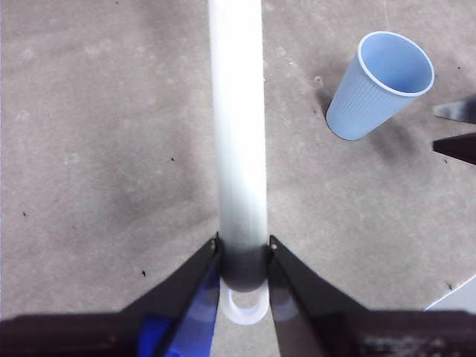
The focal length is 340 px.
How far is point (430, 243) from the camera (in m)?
0.384
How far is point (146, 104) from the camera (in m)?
0.387
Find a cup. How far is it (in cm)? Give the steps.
Pixel: (390, 71)
Endpoints: (345, 74), (407, 104)
Apparent span = sqrt((407 - 345)^2 + (104 - 74)^2) = 69 px
Physical span ≈ 6.8 cm
Depth = focal length * physical span / apparent span = 340 * 6.8 / 69 = 33.5 cm
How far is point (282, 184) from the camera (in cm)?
37.9
